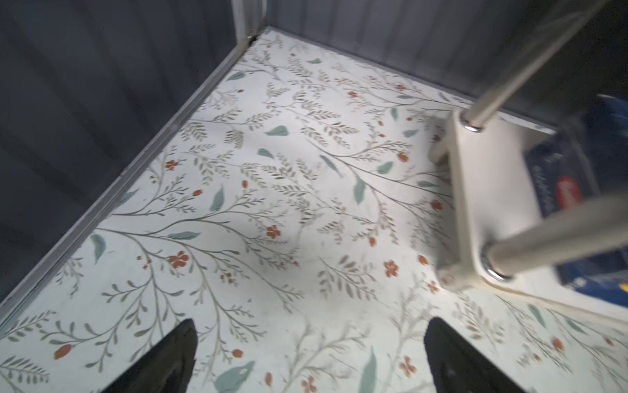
The distance between the camera and point (297, 117) comes out to 330 mm.
The distance between the camera and point (539, 309) comes out to 247 mm.
The distance between the camera and point (458, 211) comes out to 223 mm.
The distance between the camera and point (289, 254) comes out to 236 mm.
The distance between the camera and point (101, 282) comes out to 199 mm.
